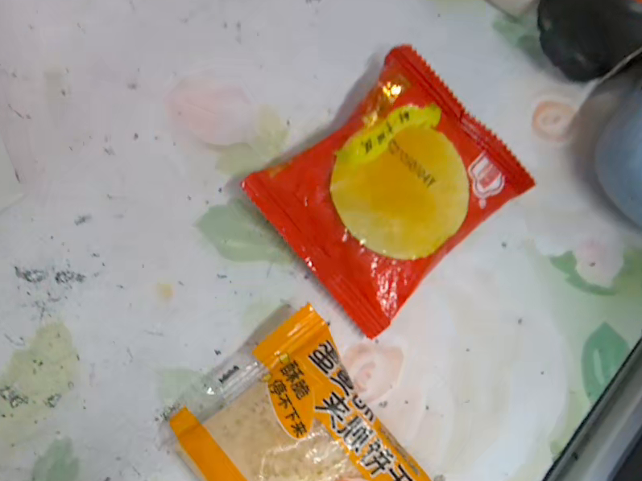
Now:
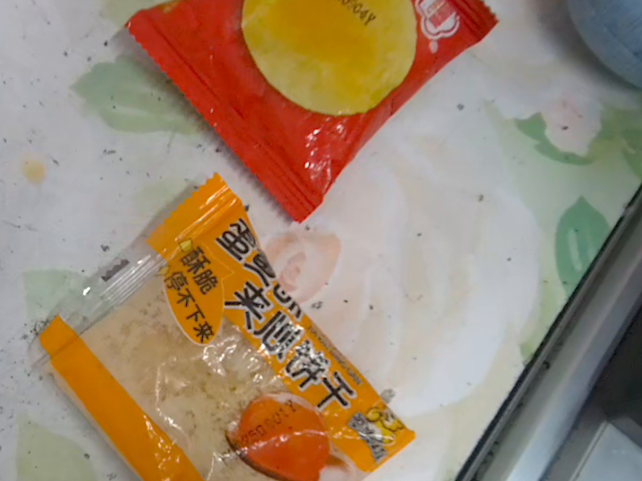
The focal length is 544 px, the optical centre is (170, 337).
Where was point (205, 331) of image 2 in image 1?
[299, 429]
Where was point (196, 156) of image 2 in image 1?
[289, 281]
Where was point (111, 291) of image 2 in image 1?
[226, 391]
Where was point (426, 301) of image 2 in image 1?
[472, 404]
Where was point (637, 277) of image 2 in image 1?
out of view
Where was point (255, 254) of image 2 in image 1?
[339, 370]
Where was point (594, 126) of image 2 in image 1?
[618, 263]
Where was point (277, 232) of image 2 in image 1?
[352, 344]
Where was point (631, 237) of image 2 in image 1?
out of view
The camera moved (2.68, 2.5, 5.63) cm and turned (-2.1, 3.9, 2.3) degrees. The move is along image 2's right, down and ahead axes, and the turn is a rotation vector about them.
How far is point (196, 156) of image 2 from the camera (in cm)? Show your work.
In image 1: (289, 281)
Lens distortion: small, but non-square pixels can throw off triangulation
Depth by eye ≈ 19.1 cm
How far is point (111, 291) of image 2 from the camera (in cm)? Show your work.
In image 1: (226, 391)
Lens distortion: small
Without the rotation = (226, 391) rotated by (2.1, -3.9, -2.3) degrees = (190, 369)
Parallax in x = 190 − 111 = 79 px
Pixels from centre = 190 − 170 = 20 px
Depth = (focal length × move right − pixels from centre × move ahead) ÷ parallax = (544 × 2.68 − 20 × 5.63) ÷ 79 = (1457.92 − 112.6) ÷ 79 = 1345.32 ÷ 79 = 17.0 cm
